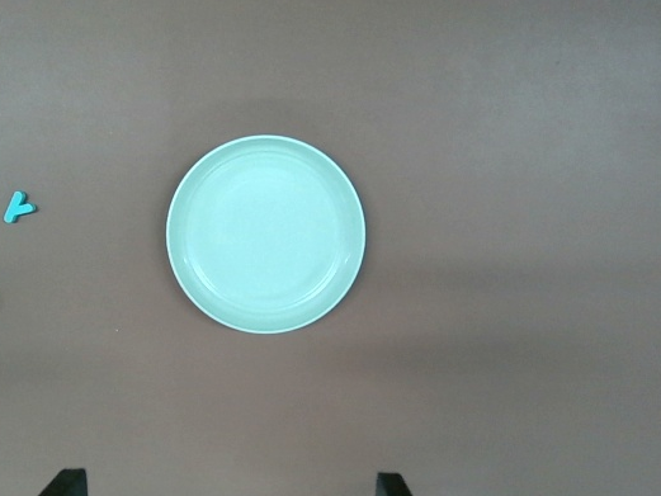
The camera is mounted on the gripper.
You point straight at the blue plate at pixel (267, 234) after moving 1cm to the right and 9cm up.
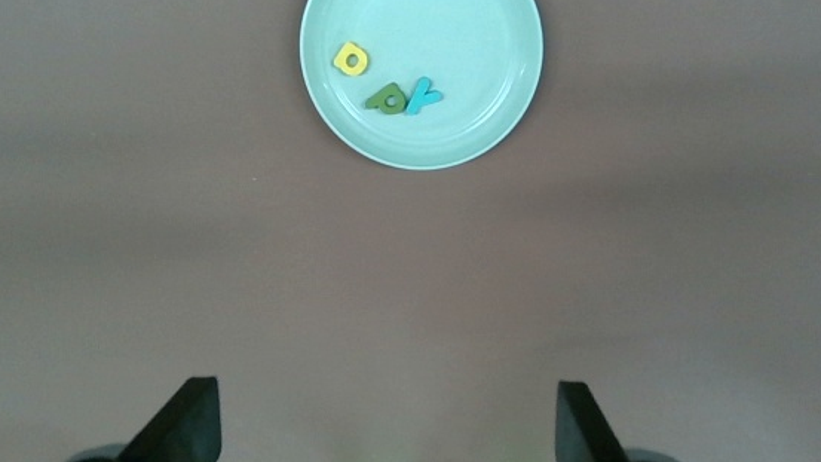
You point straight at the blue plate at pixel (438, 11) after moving 2cm to the right and 17cm up.
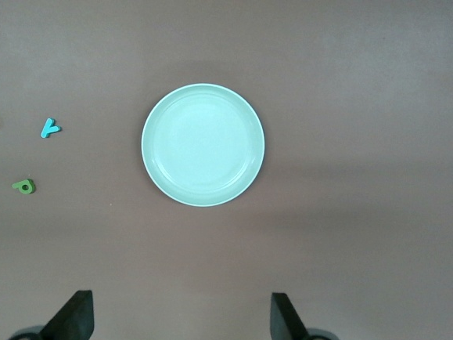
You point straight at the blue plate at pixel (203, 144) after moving 1cm to the right and 9cm up.
